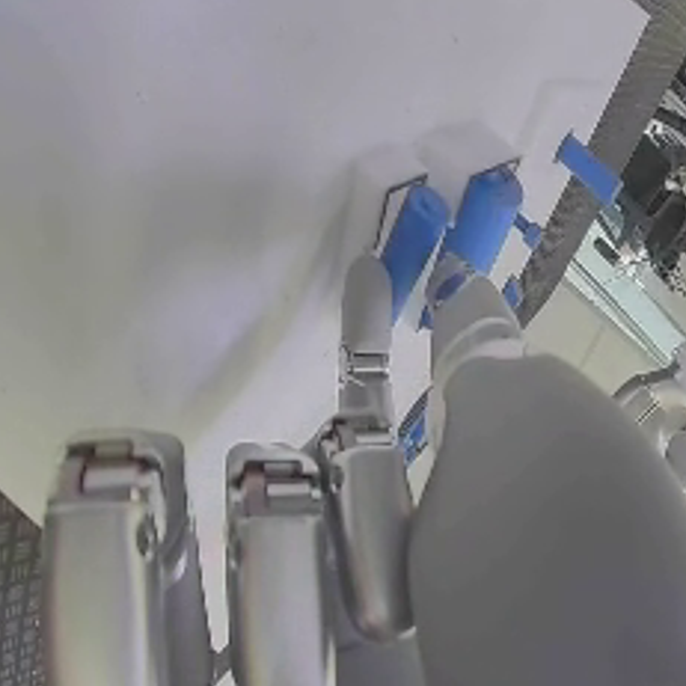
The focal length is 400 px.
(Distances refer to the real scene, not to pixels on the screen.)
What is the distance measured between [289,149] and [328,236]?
0.032 meters

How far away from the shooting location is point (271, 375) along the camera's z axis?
14.4 centimetres

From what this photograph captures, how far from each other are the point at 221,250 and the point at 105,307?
0.030 metres

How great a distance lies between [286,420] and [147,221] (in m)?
0.104

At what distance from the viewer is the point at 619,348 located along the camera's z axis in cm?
109.3

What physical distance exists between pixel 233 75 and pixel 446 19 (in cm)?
6.6

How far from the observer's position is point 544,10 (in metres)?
0.128

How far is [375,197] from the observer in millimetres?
113

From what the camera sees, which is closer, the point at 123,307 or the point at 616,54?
the point at 123,307

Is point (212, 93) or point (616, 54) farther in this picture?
point (616, 54)

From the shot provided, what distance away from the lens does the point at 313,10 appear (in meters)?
0.077

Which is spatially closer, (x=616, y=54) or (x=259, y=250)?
(x=259, y=250)

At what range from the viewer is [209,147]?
80 mm

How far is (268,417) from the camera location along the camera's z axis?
15.9 cm

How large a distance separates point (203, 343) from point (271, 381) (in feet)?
0.132

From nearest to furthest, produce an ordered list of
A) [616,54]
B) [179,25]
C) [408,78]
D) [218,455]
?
[179,25] → [408,78] → [218,455] → [616,54]

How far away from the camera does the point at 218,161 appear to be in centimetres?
8.4

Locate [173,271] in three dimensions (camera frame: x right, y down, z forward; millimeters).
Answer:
(-40, -14, 91)

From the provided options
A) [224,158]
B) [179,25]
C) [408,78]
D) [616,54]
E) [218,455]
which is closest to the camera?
[179,25]

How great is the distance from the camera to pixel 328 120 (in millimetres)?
98

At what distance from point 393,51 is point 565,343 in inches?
50.00

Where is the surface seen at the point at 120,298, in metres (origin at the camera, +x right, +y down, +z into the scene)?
(-0.049, -0.009, 0.083)

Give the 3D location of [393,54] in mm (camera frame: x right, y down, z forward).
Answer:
(11, -62, 98)
